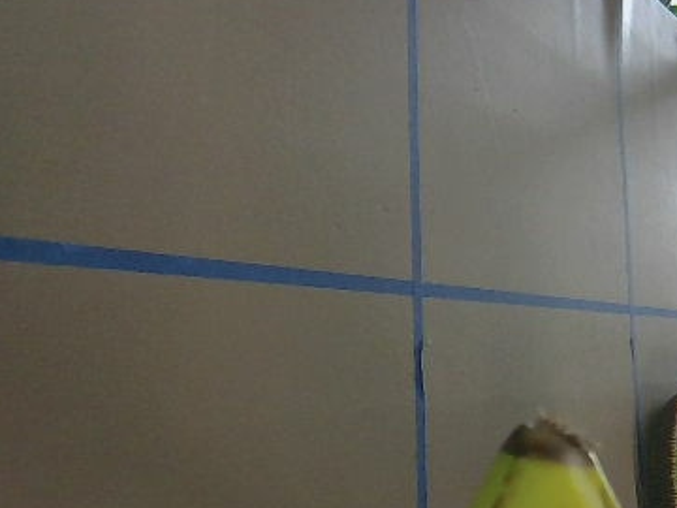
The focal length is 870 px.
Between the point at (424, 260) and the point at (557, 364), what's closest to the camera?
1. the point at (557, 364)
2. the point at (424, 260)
2. the point at (424, 260)
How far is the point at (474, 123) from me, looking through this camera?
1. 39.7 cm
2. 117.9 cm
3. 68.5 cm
3. 68.5 cm
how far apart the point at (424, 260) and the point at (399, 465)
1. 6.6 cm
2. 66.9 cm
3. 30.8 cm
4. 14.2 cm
4. 14.2 cm
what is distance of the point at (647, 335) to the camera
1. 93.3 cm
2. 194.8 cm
1. 93.3 cm
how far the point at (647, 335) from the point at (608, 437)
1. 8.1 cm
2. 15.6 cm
2. 15.6 cm
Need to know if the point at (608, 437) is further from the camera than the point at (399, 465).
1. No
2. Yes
2. Yes
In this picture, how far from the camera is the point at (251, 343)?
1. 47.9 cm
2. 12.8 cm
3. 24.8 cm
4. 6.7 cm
1. 47.9 cm
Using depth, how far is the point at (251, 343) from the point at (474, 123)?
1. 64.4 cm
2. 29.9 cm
2. 29.9 cm
